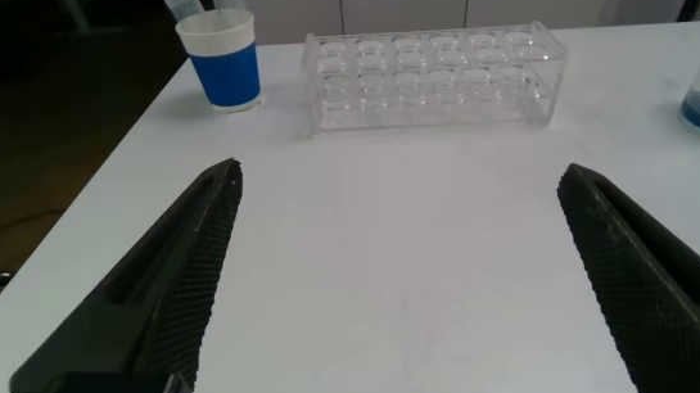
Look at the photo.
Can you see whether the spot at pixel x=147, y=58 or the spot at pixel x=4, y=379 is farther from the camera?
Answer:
The spot at pixel x=147, y=58
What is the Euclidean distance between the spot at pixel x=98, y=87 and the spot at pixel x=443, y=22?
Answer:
6.6ft
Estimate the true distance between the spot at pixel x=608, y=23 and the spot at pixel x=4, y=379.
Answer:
4.3ft
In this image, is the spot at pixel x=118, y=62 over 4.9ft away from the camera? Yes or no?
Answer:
Yes
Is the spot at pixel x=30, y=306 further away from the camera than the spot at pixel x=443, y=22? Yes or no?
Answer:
No
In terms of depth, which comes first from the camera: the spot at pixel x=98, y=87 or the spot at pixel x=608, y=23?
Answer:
The spot at pixel x=608, y=23
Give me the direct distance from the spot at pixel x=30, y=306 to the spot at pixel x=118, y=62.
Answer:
9.1ft
